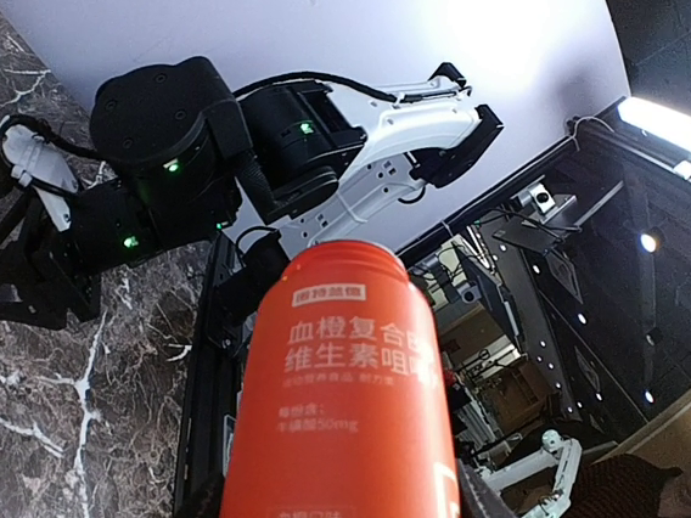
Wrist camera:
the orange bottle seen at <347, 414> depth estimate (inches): 3.0
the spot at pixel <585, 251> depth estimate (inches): 175.8
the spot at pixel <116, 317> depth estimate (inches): 15.0
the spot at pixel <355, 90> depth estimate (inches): 12.2
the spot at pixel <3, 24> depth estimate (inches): 16.3
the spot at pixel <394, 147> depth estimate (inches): 13.4
